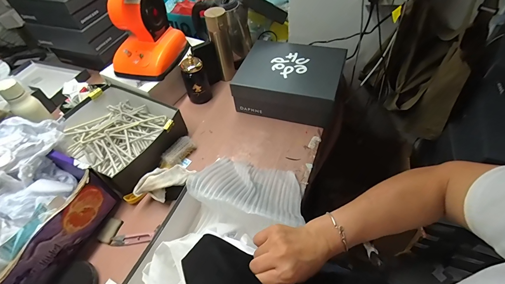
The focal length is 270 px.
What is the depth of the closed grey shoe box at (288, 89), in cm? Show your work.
Edges: (230, 81), (335, 100)
Real span parallel to the image plane ≈ 33.5 cm
Span in pixels = √((335 - 230)² + (100 - 81)²) = 107 px
Distance = focal length · real span / span in pixels = 270 · 33.5 / 107 = 84.5 cm
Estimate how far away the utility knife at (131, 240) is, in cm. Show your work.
Edges: (110, 241), (152, 238)
Real span parallel to the image plane ≈ 9.9 cm
Span in pixels = √((152 - 110)² + (241 - 238)²) = 42 px
Distance = focal length · real span / span in pixels = 270 · 9.9 / 42 = 63.6 cm
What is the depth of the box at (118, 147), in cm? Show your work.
Edges: (177, 108), (108, 185)
Real span parallel to the image plane ≈ 30.2 cm
Span in pixels = √((177 - 108)² + (185 - 108)²) = 103 px
Distance = focal length · real span / span in pixels = 270 · 30.2 / 103 = 79.2 cm
